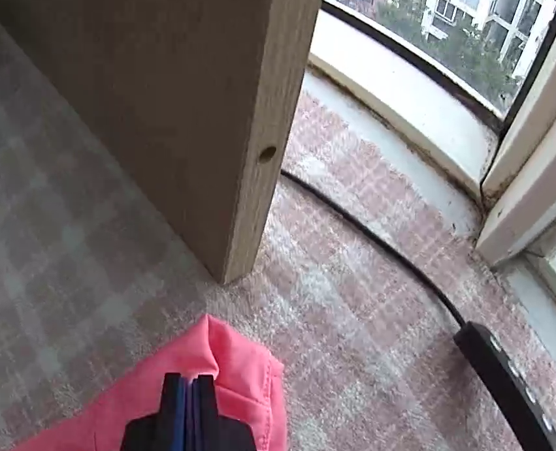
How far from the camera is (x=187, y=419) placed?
0.093 m

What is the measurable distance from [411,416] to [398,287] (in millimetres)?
55

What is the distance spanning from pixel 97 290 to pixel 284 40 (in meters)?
0.134

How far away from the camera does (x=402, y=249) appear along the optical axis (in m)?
0.179

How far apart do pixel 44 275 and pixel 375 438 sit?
0.164 metres

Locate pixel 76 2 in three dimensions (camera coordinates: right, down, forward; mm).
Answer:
(-83, -105, 146)

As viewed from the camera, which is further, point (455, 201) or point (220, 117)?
point (455, 201)

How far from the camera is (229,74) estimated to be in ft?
0.329

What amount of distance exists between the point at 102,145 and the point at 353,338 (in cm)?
16.2

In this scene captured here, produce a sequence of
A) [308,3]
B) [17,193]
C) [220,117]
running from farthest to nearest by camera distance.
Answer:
1. [17,193]
2. [220,117]
3. [308,3]

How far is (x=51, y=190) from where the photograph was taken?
19.0 cm

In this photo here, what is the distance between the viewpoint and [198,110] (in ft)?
0.393

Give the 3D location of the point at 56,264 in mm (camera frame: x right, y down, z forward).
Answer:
(-104, 17, 169)

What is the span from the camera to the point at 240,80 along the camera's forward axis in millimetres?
98

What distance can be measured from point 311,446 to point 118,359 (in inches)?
3.40

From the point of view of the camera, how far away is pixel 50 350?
0.490ft

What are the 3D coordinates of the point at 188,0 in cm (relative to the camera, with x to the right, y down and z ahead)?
(-2.0, -6.1, 9.5)

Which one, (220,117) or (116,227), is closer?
(220,117)

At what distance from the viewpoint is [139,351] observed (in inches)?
5.99

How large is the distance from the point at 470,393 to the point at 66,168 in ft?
0.750

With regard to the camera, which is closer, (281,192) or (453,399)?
(453,399)

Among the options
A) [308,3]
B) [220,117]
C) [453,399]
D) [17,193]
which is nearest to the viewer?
[308,3]

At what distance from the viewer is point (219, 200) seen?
0.445ft
